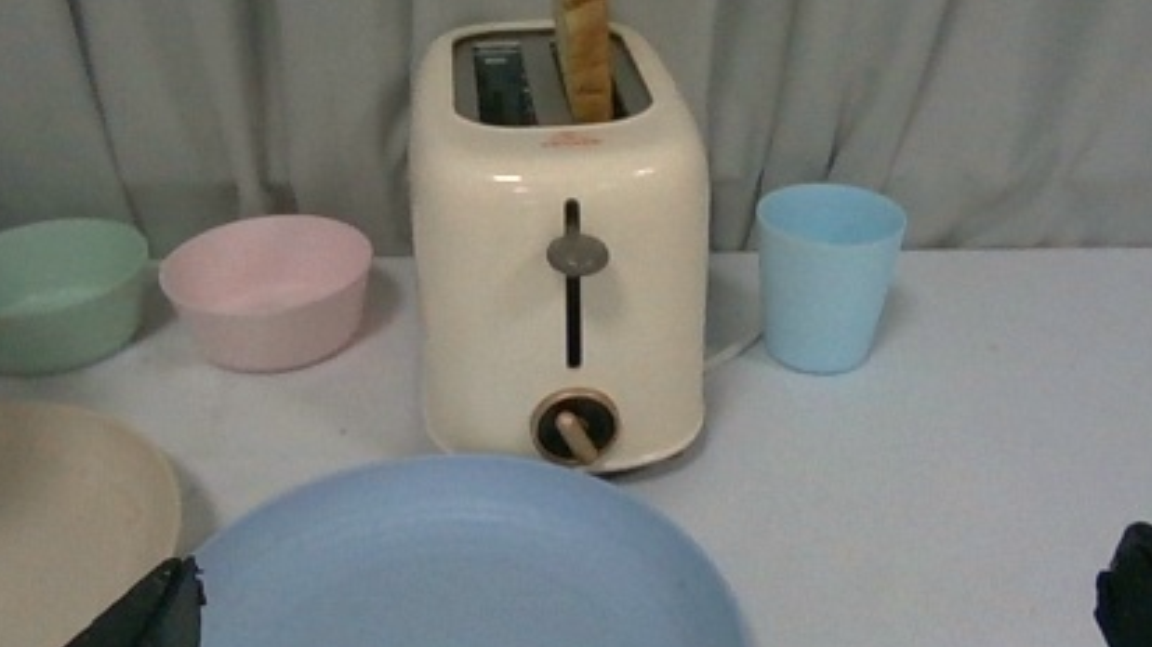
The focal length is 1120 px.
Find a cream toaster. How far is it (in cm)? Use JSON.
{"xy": [556, 227], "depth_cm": 44.7}
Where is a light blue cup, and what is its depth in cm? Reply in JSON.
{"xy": [829, 316], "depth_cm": 57.5}
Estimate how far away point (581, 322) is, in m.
0.467
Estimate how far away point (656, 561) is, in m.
0.452
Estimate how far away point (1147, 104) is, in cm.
64.9
